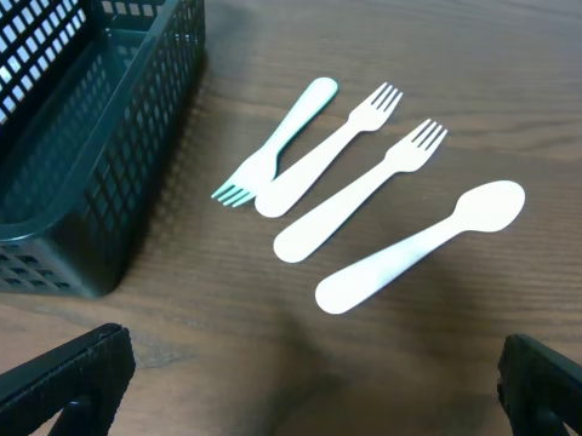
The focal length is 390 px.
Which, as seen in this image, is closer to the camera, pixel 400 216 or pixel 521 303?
pixel 521 303

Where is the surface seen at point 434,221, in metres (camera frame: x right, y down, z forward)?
(0.095, 0.002, 0.255)

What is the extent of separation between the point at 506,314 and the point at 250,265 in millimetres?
150

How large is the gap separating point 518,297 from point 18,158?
33.4 centimetres

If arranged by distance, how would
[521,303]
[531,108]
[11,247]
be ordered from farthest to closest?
[531,108] → [521,303] → [11,247]

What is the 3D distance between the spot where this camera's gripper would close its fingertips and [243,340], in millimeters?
120

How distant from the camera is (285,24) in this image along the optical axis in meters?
0.395

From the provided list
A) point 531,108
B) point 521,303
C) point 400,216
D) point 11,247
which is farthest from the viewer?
point 531,108

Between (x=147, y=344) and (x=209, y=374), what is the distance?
0.120 feet

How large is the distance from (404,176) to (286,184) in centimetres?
8.5

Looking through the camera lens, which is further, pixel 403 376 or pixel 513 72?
pixel 513 72

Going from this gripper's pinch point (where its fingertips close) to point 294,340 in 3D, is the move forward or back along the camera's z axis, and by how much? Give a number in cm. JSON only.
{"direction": "forward", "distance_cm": 11.3}

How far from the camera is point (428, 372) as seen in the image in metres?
0.198

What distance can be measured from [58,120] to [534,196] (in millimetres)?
350

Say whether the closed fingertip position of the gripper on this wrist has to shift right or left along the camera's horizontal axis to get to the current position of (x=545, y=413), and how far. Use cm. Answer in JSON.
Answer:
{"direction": "right", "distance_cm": 4.7}

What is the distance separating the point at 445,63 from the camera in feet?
1.196

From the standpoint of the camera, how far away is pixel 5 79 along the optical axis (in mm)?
277

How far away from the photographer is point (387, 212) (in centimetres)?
25.8

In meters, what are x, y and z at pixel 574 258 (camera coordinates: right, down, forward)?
(0.181, 0.026, 0.239)

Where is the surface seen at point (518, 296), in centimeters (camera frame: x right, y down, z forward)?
(13.4, 4.6, 22.4)

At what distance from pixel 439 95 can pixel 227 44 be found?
0.656ft

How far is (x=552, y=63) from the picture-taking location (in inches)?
14.59

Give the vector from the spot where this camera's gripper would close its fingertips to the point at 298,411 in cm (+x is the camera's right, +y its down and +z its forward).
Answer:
(-0.1, 5.8, 9.3)

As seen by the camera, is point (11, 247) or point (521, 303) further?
point (521, 303)

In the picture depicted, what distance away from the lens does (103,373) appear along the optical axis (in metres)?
0.088

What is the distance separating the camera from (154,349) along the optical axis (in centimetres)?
20.4

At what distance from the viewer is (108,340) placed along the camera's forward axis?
0.091m
